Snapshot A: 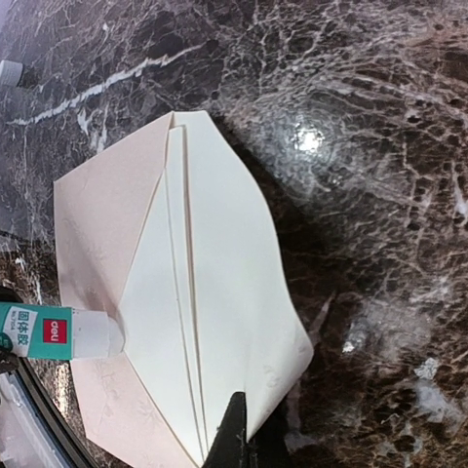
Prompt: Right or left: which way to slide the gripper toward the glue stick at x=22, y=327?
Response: Left

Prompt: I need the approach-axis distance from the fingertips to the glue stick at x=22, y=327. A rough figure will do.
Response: 2 cm

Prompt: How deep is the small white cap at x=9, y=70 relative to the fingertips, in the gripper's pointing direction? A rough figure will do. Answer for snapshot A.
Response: 22 cm

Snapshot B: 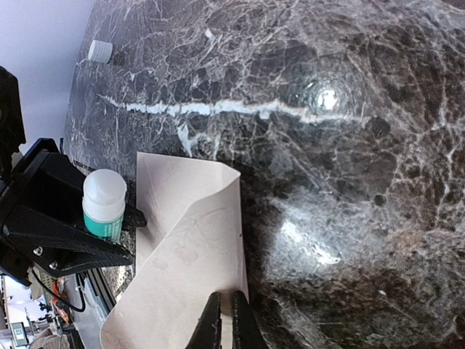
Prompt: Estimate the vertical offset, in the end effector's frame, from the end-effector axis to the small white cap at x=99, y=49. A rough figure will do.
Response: Up 11 cm

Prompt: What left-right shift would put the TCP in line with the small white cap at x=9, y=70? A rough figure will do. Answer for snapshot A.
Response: Left 23 cm

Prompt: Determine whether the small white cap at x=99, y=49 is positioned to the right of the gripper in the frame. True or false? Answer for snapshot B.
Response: False

